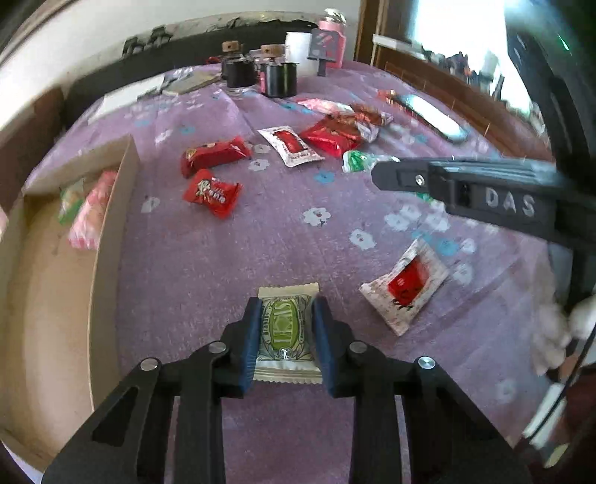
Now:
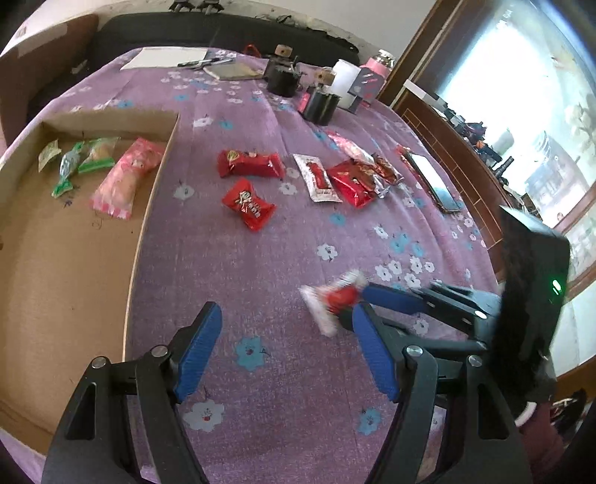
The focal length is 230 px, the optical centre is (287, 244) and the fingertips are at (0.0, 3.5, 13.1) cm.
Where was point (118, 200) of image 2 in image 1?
[90, 232]
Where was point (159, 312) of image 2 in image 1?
[136, 329]
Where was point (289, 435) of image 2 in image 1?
[305, 454]
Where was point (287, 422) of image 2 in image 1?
[299, 437]
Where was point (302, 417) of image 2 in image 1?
[318, 429]
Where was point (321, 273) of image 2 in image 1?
[313, 242]
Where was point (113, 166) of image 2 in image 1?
[82, 204]
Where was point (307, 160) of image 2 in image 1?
[274, 131]
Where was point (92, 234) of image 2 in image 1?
[76, 271]
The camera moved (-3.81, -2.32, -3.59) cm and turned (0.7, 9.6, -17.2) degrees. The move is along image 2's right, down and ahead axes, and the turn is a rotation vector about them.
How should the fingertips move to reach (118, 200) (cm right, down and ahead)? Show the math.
Match in image 1: (90, 232)
Lens distortion: too large to triangulate
Depth ≈ 14.4 cm
Right of the camera ≈ -13.4 cm
Down from the camera ≈ -3.5 cm
Offset = (right, down, depth) − fingertips = (-13.4, -3.5, 14.4) − (0.0, 3.5, 13.1) = (-13.4, -7.0, 1.3) cm
Between the fingers? no
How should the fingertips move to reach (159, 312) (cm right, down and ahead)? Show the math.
Match in image 1: (136, 329)
Lens distortion: too large to triangulate
Depth ≈ 13.1 cm
Right of the camera ≈ -8.5 cm
Down from the camera ≈ 4.5 cm
Offset = (right, down, depth) − fingertips = (-8.5, 4.5, 13.1) − (0.0, 3.5, 13.1) = (-8.5, 1.0, 0.0) cm
Between the fingers? no
